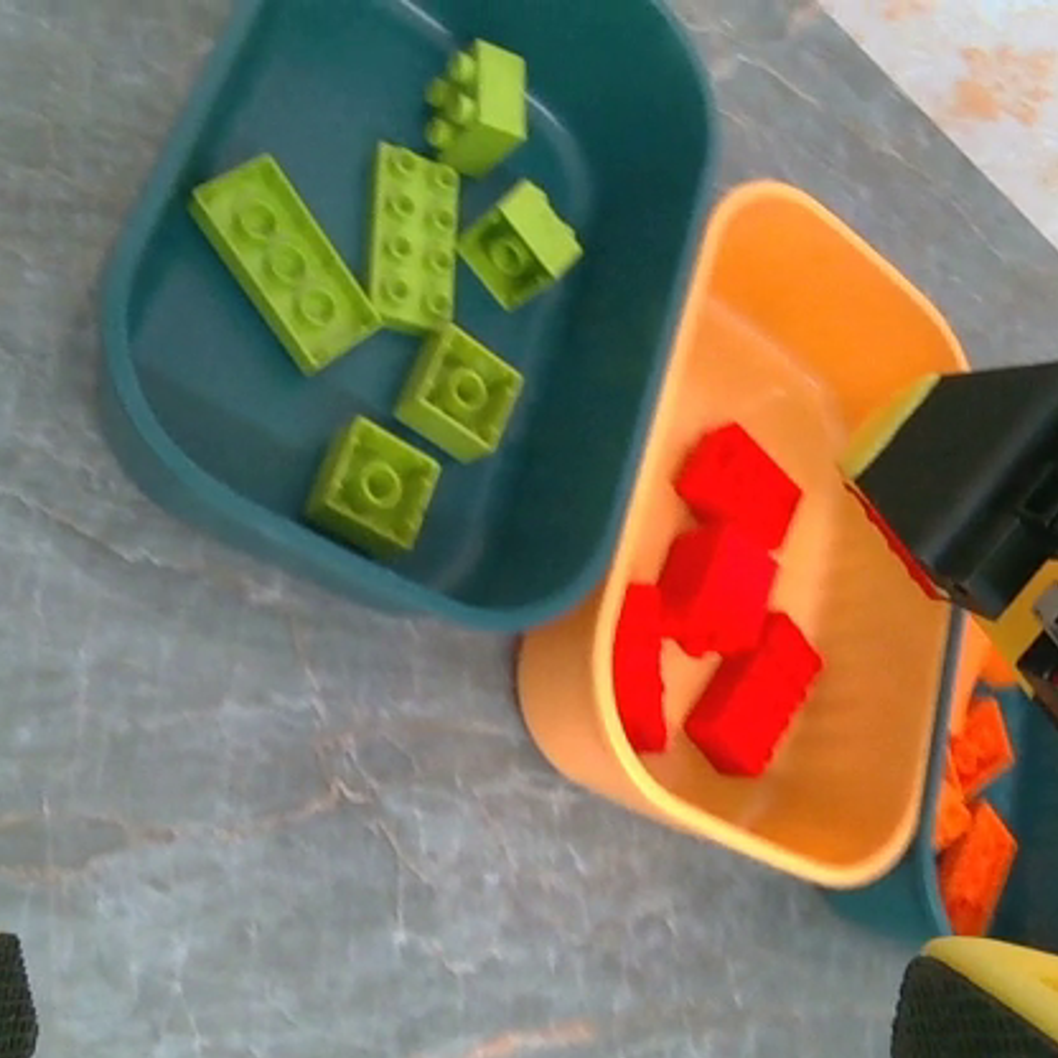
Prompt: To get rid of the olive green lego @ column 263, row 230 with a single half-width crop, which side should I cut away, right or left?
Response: left

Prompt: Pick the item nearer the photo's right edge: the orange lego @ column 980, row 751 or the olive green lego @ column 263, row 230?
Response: the orange lego

